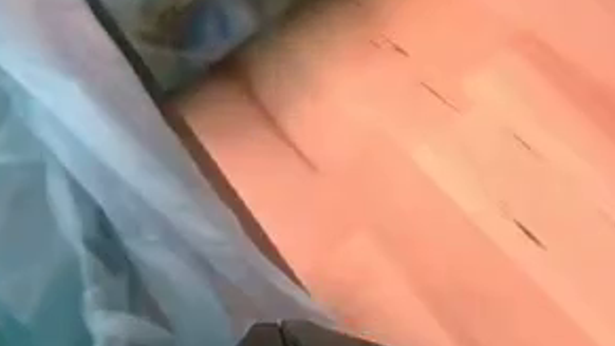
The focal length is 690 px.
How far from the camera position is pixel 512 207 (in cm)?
33.5

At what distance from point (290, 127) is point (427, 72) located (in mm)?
82

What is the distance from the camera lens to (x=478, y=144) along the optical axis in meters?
0.357

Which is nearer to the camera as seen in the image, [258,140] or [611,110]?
[611,110]

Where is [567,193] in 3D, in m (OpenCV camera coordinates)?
(0.116, 0.010, 0.329)

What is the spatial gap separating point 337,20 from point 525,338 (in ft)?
0.736

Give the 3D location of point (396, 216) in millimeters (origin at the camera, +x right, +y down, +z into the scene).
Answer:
(43, 22, 354)

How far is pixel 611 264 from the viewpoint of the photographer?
1.003ft

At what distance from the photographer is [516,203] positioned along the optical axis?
0.335 meters

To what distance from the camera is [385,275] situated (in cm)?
34.0

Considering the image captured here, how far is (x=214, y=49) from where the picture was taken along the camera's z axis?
0.422m

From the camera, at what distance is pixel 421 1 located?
0.416 m

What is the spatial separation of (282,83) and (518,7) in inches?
5.37

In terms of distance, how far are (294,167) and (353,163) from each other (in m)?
0.035

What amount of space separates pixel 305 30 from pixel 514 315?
0.221 meters

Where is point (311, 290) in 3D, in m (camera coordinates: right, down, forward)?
(0.001, 0.060, 0.351)

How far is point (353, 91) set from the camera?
0.403 metres

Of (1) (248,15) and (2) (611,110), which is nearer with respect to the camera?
(2) (611,110)

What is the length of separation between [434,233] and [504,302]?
48 millimetres

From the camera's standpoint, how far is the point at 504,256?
324mm
